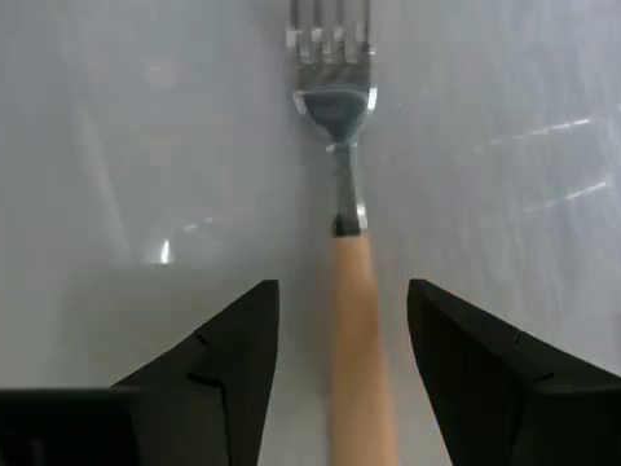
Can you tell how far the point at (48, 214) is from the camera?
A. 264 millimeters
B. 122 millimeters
B. 122 millimeters
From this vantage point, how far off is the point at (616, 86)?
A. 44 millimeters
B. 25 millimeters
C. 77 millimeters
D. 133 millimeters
D. 133 millimeters
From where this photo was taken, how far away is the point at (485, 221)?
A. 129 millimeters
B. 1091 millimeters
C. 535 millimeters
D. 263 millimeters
A. 129 millimeters
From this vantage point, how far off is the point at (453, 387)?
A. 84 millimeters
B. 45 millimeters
A. 84 millimeters
